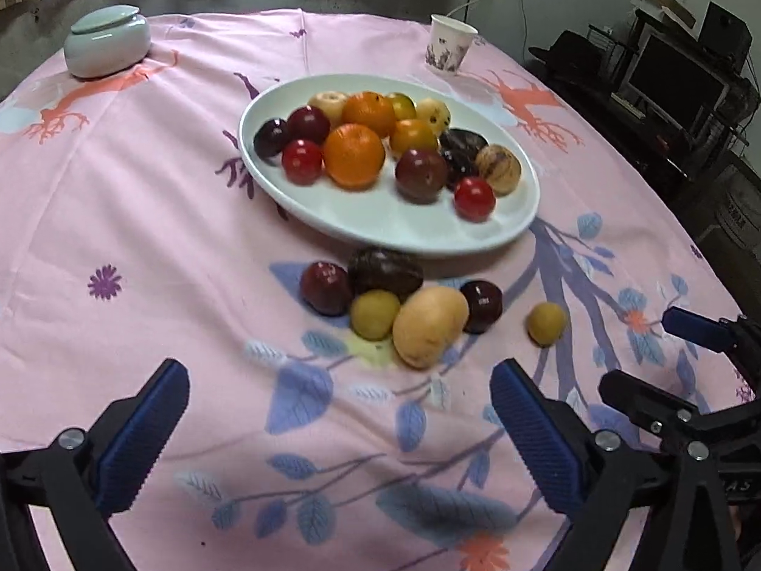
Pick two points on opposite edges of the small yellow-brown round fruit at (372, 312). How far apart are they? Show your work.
True size ≈ 2.9 cm
Opposite edges: (362, 338), (382, 290)
Apparent size = √((382 - 362)² + (338 - 290)²) = 52 px
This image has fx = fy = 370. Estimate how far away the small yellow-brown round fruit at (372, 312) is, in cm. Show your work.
Depth = focal length · true size / apparent size = 370 · 2.9 / 52 = 20.6 cm
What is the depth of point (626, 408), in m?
0.119
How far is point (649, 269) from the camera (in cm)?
27.5
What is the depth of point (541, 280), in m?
0.256
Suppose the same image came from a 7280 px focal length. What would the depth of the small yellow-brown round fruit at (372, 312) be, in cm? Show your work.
Depth = focal length · true size / apparent size = 7280 · 2.9 / 52 = 406.0 cm
